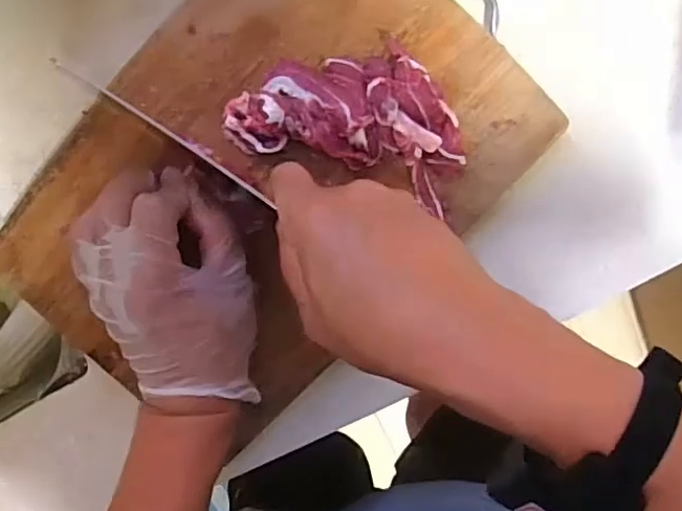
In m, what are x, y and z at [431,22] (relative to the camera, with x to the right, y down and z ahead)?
(0.057, -0.142, 0.371)

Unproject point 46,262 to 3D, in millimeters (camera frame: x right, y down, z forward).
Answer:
(-182, -1, 374)

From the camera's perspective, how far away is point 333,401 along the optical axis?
410 millimetres

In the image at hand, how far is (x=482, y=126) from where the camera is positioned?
38.0 centimetres

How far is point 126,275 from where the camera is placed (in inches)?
12.55

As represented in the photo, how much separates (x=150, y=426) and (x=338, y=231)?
0.154 metres

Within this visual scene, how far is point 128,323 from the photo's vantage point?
1.063 ft

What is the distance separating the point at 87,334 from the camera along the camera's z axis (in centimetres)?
38.9

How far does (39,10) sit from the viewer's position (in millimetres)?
366

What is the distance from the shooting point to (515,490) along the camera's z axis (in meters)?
0.298

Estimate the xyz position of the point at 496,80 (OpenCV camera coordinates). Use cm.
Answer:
(9.5, -10.9, 37.8)

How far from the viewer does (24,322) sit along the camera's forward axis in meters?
0.492

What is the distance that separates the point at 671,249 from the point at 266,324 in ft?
0.918

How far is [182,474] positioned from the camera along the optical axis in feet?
1.048
